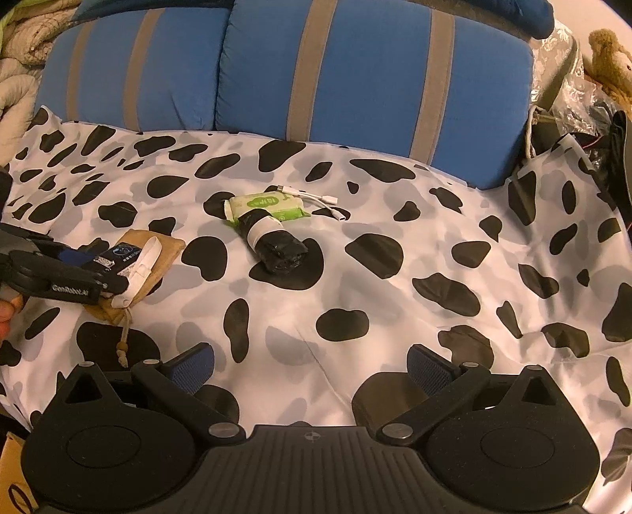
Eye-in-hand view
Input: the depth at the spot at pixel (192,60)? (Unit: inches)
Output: ~17.6 inches
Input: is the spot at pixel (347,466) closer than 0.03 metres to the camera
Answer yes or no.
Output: No
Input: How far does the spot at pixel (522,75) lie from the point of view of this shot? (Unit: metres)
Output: ~0.335 metres
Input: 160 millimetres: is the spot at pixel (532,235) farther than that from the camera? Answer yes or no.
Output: Yes
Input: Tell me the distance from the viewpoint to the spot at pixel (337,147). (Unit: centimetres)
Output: ~48.8 centimetres
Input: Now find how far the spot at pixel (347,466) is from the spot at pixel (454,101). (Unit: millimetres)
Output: ~528 millimetres
